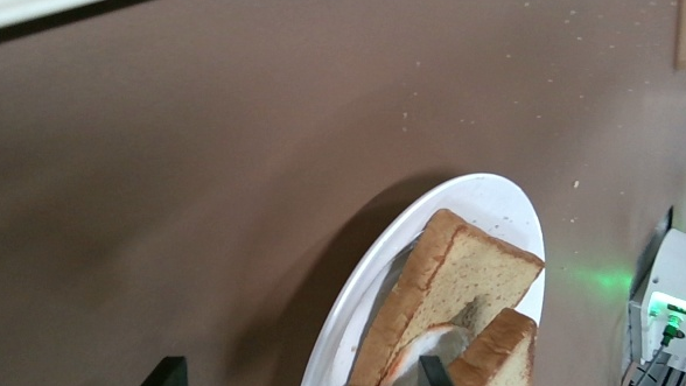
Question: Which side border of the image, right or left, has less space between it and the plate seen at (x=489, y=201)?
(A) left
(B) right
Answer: B

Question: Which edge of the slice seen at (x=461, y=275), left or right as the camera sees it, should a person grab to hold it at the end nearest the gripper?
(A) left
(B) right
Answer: A

